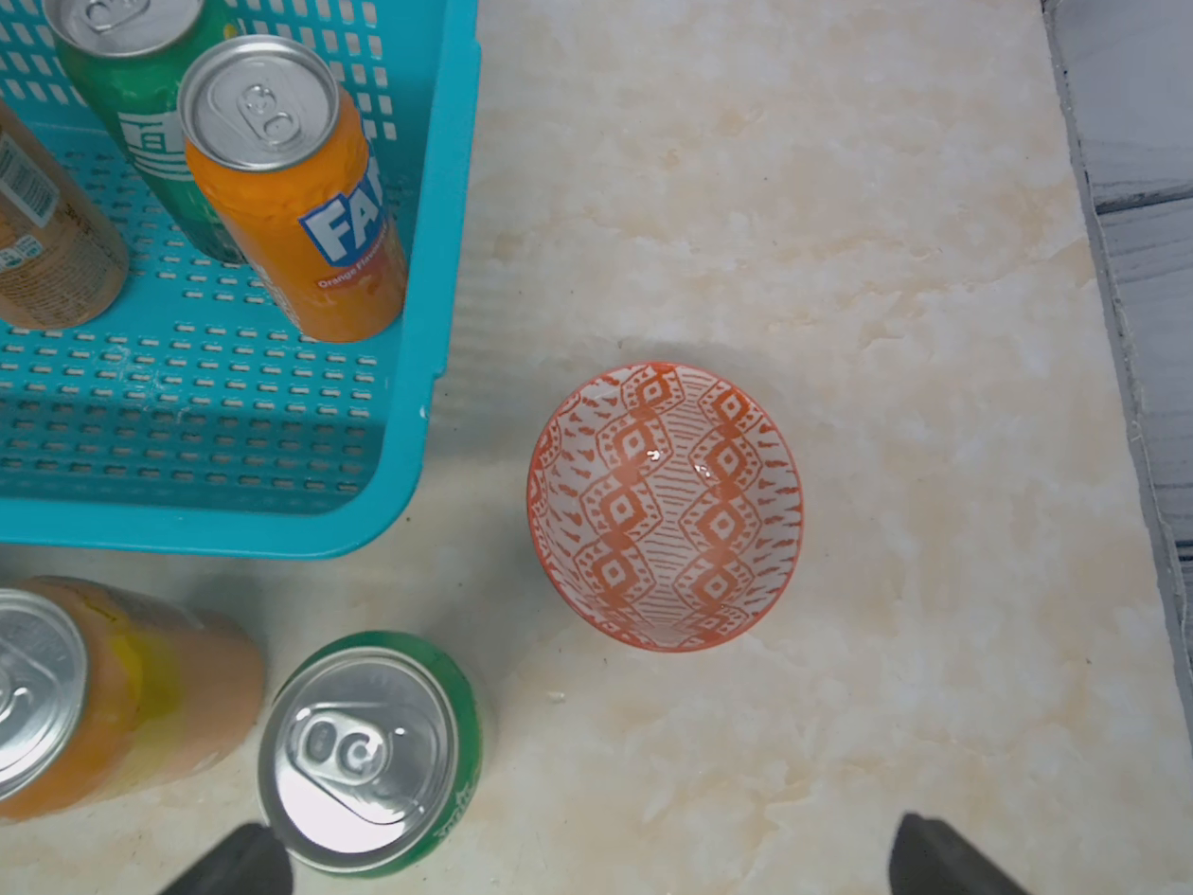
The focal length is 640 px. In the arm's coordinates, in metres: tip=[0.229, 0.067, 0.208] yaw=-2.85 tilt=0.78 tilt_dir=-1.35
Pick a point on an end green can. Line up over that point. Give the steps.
End green can: pixel (370, 752)
Spot straight below the gripper: (562, 737)
Gap right in the image ≈ -0.056 m
Gap up in the image ≈ 0.003 m
Image right, in the arm's axes = (cos(yaw), sin(yaw)) = (cos(-2.85), sin(-2.85)) = (-0.958, -0.287)
Image up, in the arm's axes = (-sin(yaw), cos(yaw)) = (0.287, -0.958)
Move = gap right × image right + gap up × image up = -0.056 × (-0.958, -0.287) + 0.003 × (0.287, -0.958) = (0.055, 0.013) m
New position = tip + move = (0.229, 0.067) + (0.055, 0.013) = (0.284, 0.080) m
Length of the move = √(0.055² + 0.013²) = 0.057 m
Lined up before moving (within 0.02 m)? 0.057 ≥ 0.02, so no
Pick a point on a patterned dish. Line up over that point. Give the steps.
Patterned dish: pixel (666, 506)
Spot straight below the gripper: (562, 737)
Gap right in the image ≈ 0.047 m
Gap up in the image ≈ 0.099 m
Image right, in the arm's axes = (cos(yaw), sin(yaw)) = (cos(-2.85), sin(-2.85)) = (-0.958, -0.287)
Image up, in the arm's axes = (-sin(yaw), cos(yaw)) = (0.287, -0.958)
Move = gap right × image right + gap up × image up = 0.047 × (-0.958, -0.287) + 0.099 × (0.287, -0.958) = (-0.017, -0.108) m
New position = tip + move = (0.229, 0.067) + (-0.017, -0.108) = (0.212, -0.041) m
Length of the move = √((-0.017)² + (-0.108)²) = 0.109 m
Lined up before moving (within 0.02 m)? 0.109 ≥ 0.02, so no
